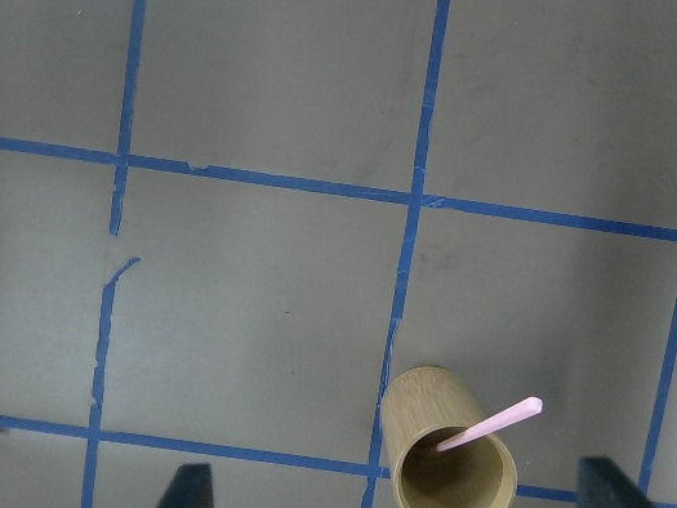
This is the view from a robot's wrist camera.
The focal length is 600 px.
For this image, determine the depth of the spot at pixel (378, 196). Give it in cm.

50 cm

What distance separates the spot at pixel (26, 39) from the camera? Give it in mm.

489 mm

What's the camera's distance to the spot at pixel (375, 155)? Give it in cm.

49 cm

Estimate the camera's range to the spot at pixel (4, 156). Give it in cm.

50 cm

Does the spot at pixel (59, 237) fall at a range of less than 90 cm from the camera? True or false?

true

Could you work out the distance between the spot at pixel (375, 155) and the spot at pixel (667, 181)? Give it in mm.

245 mm

